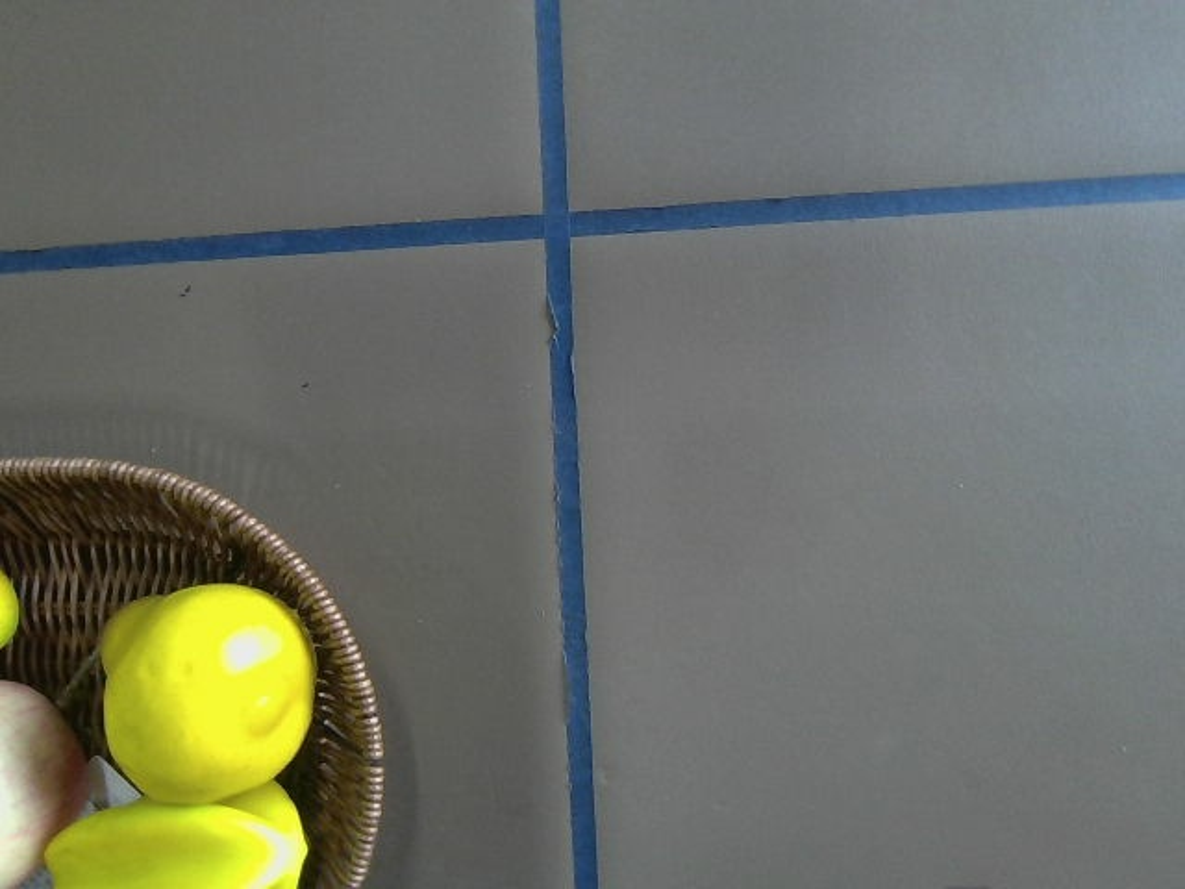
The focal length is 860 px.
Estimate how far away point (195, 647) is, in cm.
29.3
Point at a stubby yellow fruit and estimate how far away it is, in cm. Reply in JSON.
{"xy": [212, 667], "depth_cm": 29.1}
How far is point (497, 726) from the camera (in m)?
0.36
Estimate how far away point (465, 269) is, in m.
0.35
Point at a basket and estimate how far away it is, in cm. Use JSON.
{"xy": [100, 536], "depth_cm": 35.6}
